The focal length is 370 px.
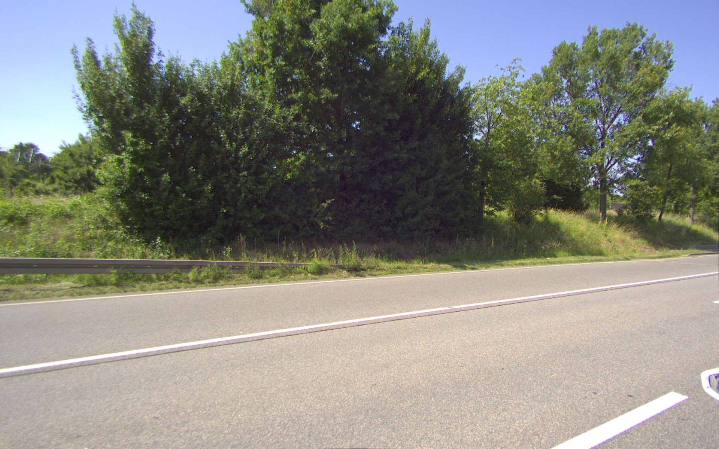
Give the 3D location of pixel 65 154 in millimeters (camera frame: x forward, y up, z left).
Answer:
(41913, 7972, 33747)

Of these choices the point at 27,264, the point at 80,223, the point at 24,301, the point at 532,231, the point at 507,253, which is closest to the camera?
the point at 24,301

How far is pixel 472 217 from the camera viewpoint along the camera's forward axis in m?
19.6

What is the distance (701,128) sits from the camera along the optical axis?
3606 cm

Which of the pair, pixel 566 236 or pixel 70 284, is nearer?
pixel 70 284

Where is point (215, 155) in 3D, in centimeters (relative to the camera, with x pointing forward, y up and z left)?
(1240, 232, 493)

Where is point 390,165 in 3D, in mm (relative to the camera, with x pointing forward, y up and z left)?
(16062, 2587, -1211)

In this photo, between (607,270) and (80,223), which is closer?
(80,223)

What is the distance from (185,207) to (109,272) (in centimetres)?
418

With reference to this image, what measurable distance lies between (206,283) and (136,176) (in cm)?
513

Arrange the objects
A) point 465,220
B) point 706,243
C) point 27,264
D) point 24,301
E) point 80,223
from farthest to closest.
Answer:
point 706,243
point 465,220
point 80,223
point 27,264
point 24,301

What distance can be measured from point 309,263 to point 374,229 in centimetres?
596

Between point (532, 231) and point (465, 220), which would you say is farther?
point (532, 231)

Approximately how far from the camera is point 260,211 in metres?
12.9

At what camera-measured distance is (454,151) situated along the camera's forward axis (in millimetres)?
17921

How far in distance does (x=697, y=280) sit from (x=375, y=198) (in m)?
11.0

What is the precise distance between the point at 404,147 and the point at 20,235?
13446mm

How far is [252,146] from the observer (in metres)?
12.8

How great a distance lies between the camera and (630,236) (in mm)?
25722

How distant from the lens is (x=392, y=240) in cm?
1602

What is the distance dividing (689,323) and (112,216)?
14867 mm

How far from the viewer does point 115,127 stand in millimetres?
11534

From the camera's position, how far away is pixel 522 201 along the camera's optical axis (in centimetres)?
2366
